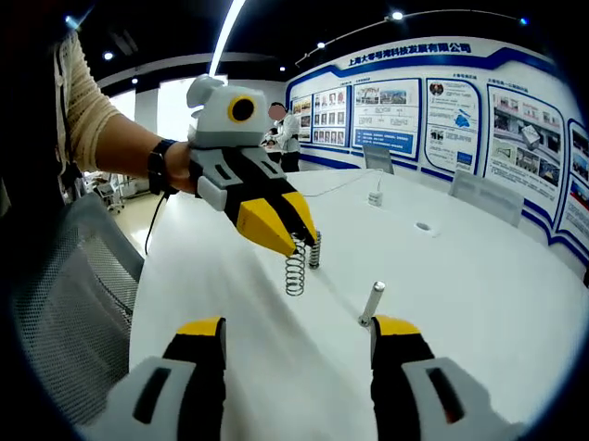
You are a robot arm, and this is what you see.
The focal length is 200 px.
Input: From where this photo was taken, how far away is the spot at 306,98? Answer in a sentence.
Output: It's about 3.57 metres away.
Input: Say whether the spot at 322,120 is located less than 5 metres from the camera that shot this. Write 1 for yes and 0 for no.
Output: 1
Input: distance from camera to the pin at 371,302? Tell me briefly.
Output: About 0.17 metres.
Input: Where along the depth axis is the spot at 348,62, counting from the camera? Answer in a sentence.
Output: It's roughly 2.30 metres from the lens.
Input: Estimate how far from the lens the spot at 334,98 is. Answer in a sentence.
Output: It's roughly 2.85 metres from the lens.
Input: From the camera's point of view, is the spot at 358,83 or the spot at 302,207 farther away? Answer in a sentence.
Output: The spot at 358,83, it's more distant.
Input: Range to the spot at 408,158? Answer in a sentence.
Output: That's 2.00 metres.
